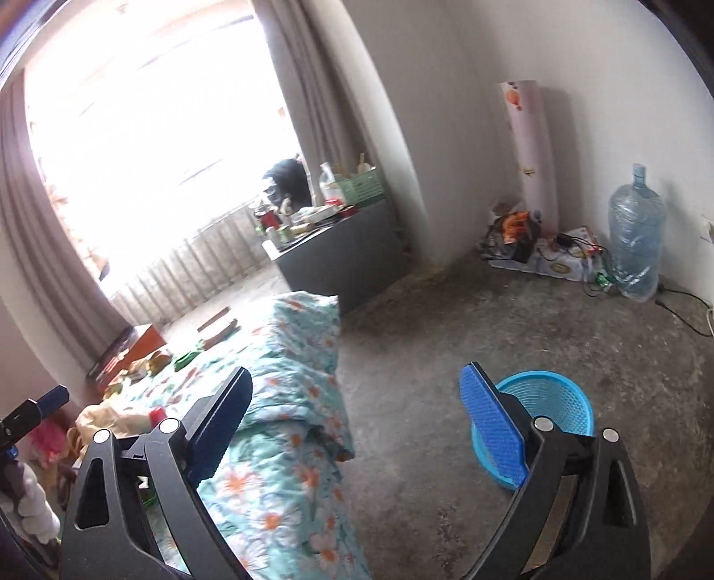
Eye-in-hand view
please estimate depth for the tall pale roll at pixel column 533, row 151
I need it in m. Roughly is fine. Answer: about 0.84 m
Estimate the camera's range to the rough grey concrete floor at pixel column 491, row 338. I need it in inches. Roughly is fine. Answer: about 34 in
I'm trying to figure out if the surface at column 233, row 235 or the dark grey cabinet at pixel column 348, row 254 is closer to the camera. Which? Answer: the dark grey cabinet at pixel column 348, row 254
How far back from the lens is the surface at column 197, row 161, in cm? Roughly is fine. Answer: about 197 cm
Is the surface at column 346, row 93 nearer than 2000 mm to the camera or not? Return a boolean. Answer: true
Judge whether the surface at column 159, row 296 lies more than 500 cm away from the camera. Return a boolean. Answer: false
